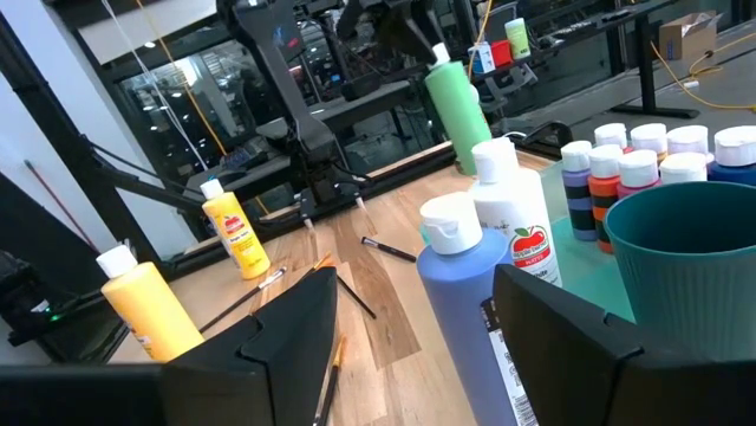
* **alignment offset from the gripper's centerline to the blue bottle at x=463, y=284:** 2.7 centimetres to the right, then 4.1 centimetres down
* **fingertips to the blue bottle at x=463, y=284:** 8.1 centimetres
